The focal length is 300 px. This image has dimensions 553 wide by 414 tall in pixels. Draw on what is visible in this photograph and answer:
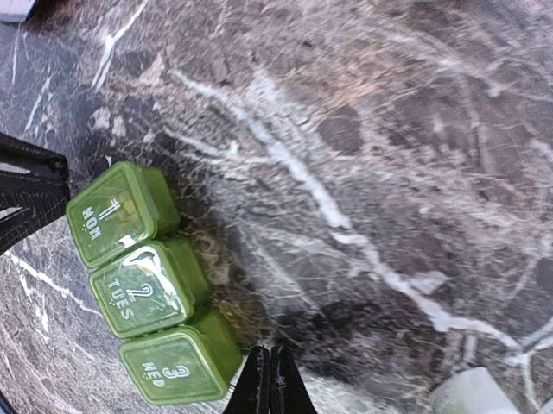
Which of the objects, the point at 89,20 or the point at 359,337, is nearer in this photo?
the point at 359,337

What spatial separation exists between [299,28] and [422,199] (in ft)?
0.25

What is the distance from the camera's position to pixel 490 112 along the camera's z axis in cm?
8.0

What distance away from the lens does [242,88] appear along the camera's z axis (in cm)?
10.4

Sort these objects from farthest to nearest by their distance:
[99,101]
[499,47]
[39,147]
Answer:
[99,101] → [39,147] → [499,47]

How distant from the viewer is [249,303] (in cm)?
10.6

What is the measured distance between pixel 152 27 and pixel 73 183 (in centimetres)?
8.7

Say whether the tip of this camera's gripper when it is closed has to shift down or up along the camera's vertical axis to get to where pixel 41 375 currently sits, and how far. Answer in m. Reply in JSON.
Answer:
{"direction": "down", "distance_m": 0.078}

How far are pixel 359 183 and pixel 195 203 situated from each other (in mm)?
60

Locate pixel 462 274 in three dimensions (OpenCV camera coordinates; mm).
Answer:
(67, 23, 86)

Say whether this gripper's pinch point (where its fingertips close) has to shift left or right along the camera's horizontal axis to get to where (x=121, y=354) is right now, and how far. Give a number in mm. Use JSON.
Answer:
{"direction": "left", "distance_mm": 56}

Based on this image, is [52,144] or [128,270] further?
[52,144]

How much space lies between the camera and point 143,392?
9.2 cm

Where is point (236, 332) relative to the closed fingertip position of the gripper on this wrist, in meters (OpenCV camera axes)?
(-0.013, -0.003, 0.015)

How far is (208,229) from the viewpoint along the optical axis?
11.0 cm

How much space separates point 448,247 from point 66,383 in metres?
0.23

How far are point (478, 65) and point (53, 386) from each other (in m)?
0.31

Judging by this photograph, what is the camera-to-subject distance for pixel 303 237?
0.329ft

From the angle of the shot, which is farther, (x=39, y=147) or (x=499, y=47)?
(x=39, y=147)

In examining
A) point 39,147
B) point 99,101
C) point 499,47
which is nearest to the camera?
point 499,47

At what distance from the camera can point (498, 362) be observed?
0.08 metres

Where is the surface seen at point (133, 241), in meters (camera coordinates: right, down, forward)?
(-0.044, 0.011, 0.090)

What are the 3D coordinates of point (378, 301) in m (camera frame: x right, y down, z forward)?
(0.038, 0.032, 0.094)

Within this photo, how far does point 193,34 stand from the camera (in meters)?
0.11

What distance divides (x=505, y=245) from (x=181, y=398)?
12.7cm

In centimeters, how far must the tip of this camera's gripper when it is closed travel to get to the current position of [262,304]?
2.0

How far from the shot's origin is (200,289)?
0.10 m
